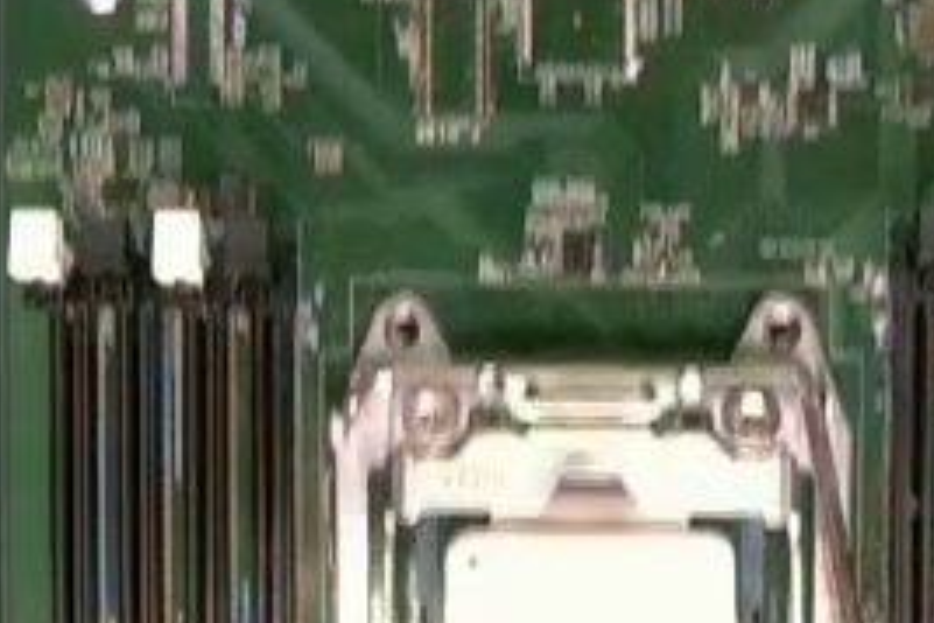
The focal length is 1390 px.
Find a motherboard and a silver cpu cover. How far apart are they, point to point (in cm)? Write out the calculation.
Motherboard: pixel (872, 260), depth ≈ 20.2 cm
Silver cpu cover: pixel (568, 540), depth ≈ 19.8 cm
Difference in the image plane ≈ 6.0 cm
Depth difference = 20.2 − 19.8 = 0.4 cm
Total distance = √(difference in the image plane² + depth difference²) = √(6.0² + 0.4²) = 6.0 cm
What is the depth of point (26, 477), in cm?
20.9
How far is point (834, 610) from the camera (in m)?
0.202
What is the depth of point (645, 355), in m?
0.204
